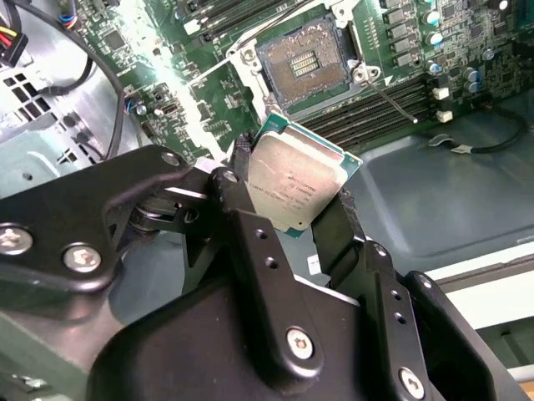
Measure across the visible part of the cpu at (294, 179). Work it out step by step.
Actual span: about 4.2 cm
Edge pixels: (250, 155), (330, 200)
Apparent span = sqrt((330 - 250)^2 + (200 - 155)^2) = 92 px
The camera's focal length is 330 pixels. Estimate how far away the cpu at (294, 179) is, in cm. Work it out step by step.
Distance from the camera = focal length * actual span / apparent span = 330 * 4.2 / 92 = 15.1 cm
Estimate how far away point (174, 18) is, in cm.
23.3
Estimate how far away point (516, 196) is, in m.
0.194
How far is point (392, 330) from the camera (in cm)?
8.1
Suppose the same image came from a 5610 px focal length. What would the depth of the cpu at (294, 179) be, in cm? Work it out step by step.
Distance from the camera = focal length * actual span / apparent span = 5610 * 4.2 / 92 = 256.1 cm
